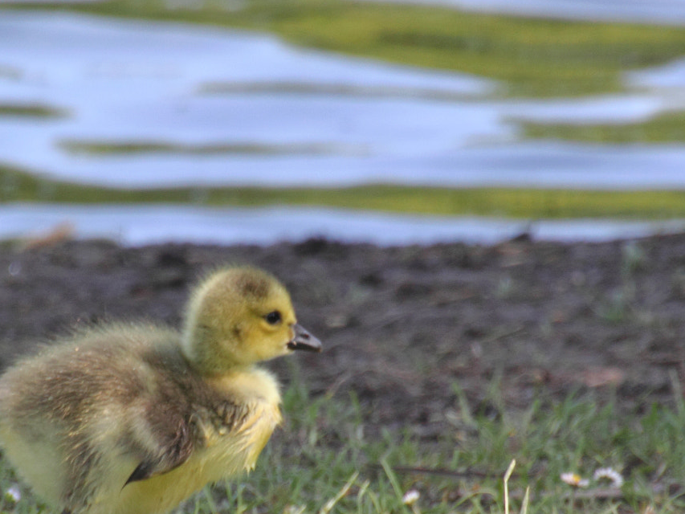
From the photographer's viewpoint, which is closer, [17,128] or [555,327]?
[555,327]

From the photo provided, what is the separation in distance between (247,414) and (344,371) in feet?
11.3

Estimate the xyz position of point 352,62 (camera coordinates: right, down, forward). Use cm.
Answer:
(8, -146, 2545)

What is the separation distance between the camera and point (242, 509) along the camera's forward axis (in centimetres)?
952

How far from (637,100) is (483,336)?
1108cm

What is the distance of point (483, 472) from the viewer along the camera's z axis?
10.1 metres

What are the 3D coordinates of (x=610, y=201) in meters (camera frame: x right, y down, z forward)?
(1.62, -0.33, 20.54)

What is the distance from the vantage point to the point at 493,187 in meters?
21.2

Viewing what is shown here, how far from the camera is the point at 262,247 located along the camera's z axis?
51.5ft

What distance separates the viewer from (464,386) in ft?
38.1

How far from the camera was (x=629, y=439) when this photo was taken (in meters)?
10.6

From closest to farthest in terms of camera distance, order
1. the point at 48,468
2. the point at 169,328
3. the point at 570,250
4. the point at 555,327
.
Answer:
the point at 48,468 < the point at 169,328 < the point at 555,327 < the point at 570,250

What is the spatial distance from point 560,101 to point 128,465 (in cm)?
1615

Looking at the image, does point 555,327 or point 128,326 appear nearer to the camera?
point 128,326

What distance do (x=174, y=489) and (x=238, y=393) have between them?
1.03 feet

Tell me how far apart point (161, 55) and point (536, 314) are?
40.6 feet

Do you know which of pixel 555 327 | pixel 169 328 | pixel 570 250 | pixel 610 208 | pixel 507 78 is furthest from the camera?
pixel 507 78

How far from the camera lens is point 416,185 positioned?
21.3 meters

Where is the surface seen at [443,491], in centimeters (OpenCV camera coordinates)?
(29, 68, 984)

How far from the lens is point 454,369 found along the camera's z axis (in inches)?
472

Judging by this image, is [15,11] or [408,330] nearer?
[408,330]

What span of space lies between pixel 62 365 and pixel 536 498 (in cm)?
193

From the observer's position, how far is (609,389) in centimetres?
1151
